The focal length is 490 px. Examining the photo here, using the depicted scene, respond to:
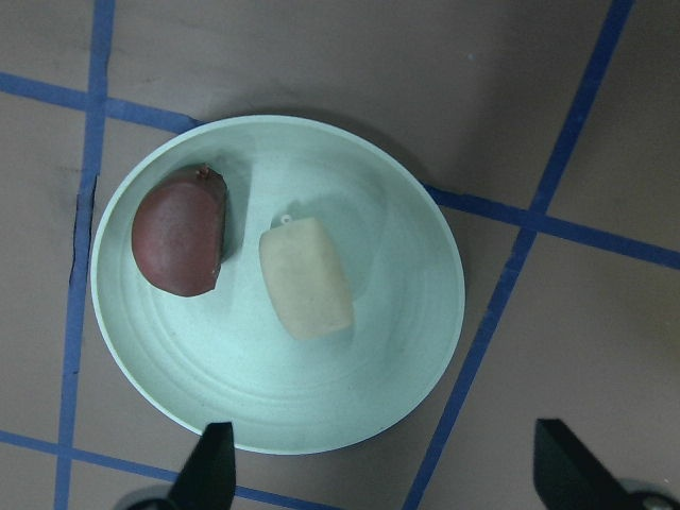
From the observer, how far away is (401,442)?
0.33 meters

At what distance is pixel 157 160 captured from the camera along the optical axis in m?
0.24

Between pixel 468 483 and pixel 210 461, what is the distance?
269 millimetres

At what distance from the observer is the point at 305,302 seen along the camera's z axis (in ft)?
0.83

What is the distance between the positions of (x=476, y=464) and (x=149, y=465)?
0.736 feet

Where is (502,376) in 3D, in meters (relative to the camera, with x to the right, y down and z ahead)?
(0.099, 0.075, 0.308)

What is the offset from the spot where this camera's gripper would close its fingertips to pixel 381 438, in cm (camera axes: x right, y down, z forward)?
(1.4, 6.3, 16.7)

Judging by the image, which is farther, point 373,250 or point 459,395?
point 459,395

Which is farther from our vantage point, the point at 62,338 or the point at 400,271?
the point at 62,338

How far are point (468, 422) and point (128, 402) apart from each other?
0.22m

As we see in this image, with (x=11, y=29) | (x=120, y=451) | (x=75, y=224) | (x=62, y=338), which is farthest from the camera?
(x=120, y=451)

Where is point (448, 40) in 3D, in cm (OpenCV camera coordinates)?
(5.2, -10.5, 24.0)

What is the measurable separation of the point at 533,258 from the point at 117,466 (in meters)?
0.31

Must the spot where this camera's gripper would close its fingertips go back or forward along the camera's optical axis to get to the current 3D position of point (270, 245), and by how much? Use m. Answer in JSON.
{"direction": "forward", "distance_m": 0.094}

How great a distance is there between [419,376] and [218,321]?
0.12 metres

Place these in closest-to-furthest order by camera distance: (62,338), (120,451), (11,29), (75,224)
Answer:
(11,29) < (75,224) < (62,338) < (120,451)

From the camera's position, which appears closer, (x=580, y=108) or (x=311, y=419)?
(x=580, y=108)

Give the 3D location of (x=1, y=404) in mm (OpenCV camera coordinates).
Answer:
(-226, 98, 325)

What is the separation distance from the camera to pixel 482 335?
0.30 meters

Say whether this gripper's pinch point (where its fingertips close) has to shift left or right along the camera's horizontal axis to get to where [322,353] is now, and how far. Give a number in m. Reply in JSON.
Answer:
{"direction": "left", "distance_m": 0.025}

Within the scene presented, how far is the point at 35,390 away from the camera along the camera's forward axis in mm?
321

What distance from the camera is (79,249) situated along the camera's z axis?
284mm

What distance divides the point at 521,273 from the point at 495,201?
4.7cm

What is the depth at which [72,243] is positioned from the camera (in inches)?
11.14

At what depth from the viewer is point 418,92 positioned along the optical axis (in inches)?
9.81

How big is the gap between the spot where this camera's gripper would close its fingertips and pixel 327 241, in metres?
0.12

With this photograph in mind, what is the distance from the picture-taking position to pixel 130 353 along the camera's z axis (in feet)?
0.93
